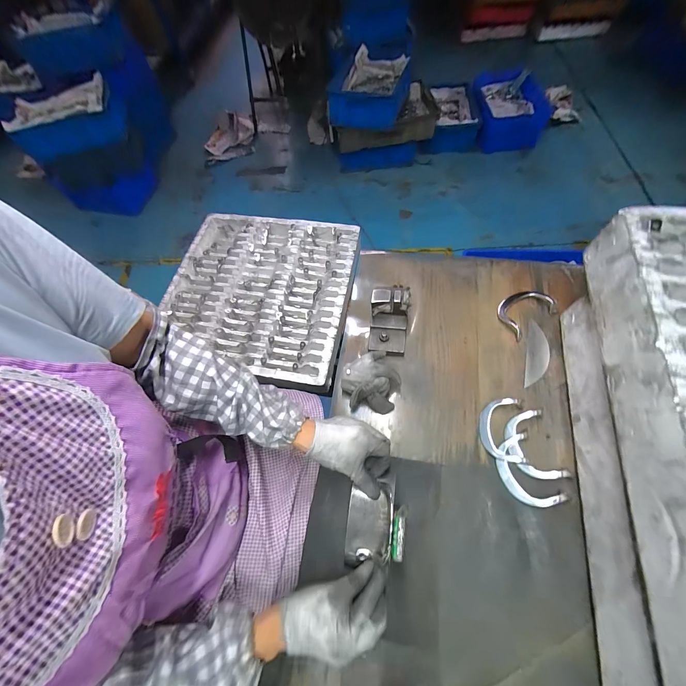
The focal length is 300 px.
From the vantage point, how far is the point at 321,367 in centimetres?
76.3

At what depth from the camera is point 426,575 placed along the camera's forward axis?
0.38m

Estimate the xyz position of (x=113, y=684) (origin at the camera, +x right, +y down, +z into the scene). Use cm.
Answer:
(-21.8, 32.4, 28.0)

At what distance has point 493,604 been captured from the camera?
1.166 feet

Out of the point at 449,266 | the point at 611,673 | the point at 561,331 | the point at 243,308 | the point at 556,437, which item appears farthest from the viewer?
the point at 243,308

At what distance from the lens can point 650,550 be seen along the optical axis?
280mm

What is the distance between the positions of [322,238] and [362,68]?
1.26 meters

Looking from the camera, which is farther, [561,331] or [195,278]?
[195,278]

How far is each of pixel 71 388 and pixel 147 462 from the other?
0.287 ft

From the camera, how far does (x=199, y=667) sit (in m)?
0.29

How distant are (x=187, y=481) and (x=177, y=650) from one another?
0.16 meters

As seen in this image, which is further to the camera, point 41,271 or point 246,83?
point 246,83

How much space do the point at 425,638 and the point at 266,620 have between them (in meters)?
0.19

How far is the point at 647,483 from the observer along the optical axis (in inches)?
11.35

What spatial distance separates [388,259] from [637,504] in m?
0.50

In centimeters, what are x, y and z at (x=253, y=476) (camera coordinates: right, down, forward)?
(-14.6, 21.9, 48.4)

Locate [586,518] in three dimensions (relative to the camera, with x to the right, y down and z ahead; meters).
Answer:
(0.312, 0.225, 0.378)

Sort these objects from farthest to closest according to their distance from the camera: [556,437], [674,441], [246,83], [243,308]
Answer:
1. [246,83]
2. [243,308]
3. [556,437]
4. [674,441]

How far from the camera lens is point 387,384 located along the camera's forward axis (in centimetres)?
44.7

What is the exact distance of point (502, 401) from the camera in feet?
1.49

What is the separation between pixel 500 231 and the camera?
164.0cm

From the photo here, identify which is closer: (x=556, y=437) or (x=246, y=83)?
(x=556, y=437)

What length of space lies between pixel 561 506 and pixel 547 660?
167 mm
